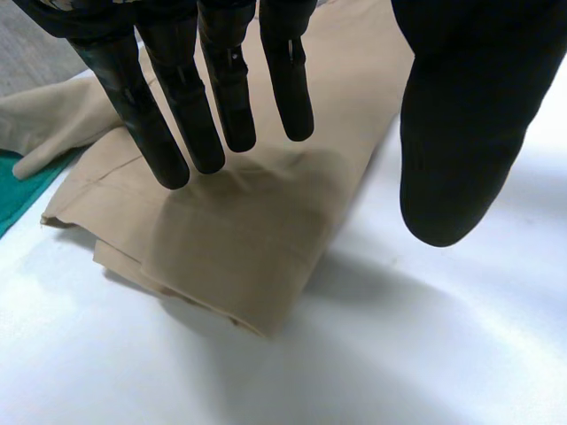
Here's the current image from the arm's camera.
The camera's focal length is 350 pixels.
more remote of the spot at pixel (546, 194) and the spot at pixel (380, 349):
The spot at pixel (546, 194).
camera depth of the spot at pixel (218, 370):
19.8 cm.
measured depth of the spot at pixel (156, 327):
22.0 cm.
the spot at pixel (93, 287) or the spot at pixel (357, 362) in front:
The spot at pixel (357, 362).
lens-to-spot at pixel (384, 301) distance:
21.3 cm.
